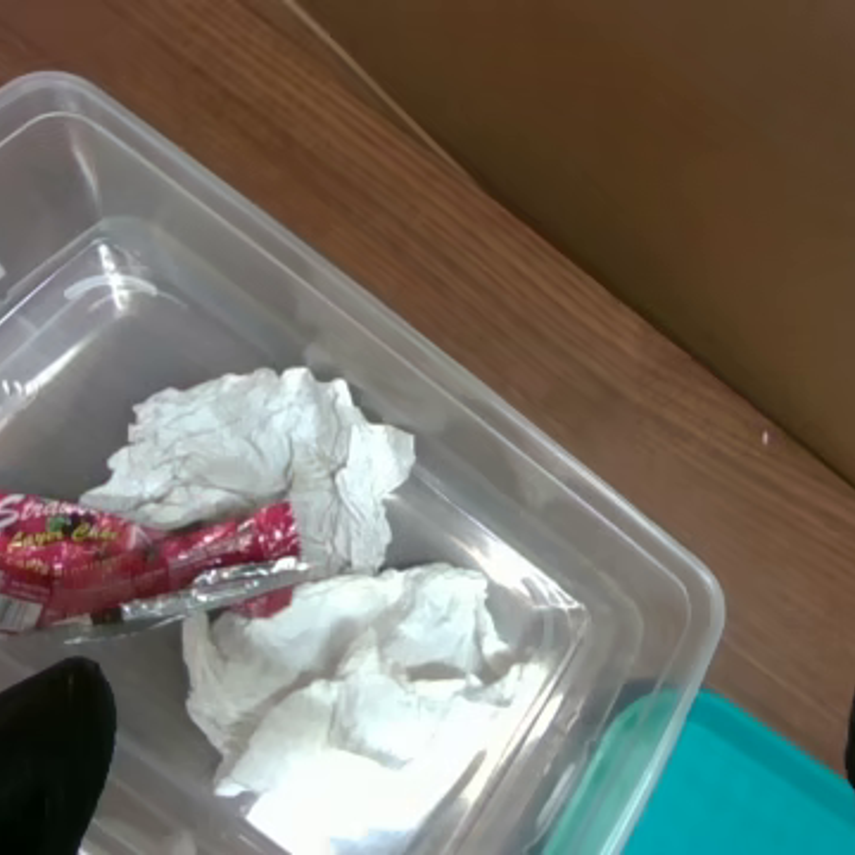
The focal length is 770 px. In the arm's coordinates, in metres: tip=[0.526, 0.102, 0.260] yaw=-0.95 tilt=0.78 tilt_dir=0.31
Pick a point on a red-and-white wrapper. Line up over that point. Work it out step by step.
Red-and-white wrapper: at (36, 561)
Where the gripper would land: (311, 665)
Error right in the picture ≈ -0.105 m
Error up in the picture ≈ 0.037 m
Picture right, in the arm's axes = (cos(yaw), sin(yaw)) = (cos(-0.95), sin(-0.95)) = (0.582, -0.813)
Picture up, in the arm's axes = (-sin(yaw), cos(yaw)) = (0.813, 0.582)
Move = error right × picture right + error up × picture up = -0.105 × (0.582, -0.813) + 0.037 × (0.813, 0.582) = (-0.031, 0.107) m
New position = tip + move = (0.526, 0.102) + (-0.031, 0.107) = (0.495, 0.209) m
Length of the move = √((-0.031)² + 0.107²) = 0.111 m
Lined up before the move (within 0.02 m)? 0.111 ≥ 0.02, so no
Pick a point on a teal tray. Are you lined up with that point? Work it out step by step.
Teal tray: at (749, 799)
Where the gripper would land: (311, 665)
Error right in the picture ≈ 0.214 m
Error up in the picture ≈ -0.062 m
Picture right, in the arm's axes = (cos(yaw), sin(yaw)) = (cos(-0.95), sin(-0.95)) = (0.582, -0.813)
Picture up, in the arm's axes = (-sin(yaw), cos(yaw)) = (0.813, 0.582)
Move = error right × picture right + error up × picture up = 0.214 × (0.582, -0.813) + (-0.062) × (0.813, 0.582) = (0.074, -0.210) m
New position = tip + move = (0.526, 0.102) + (0.074, -0.210) = (0.600, -0.108) m
Length of the move = √(0.074² + (-0.210)²) = 0.223 m
Lined up (within 0.02 m)? 0.223 ≥ 0.02, so no
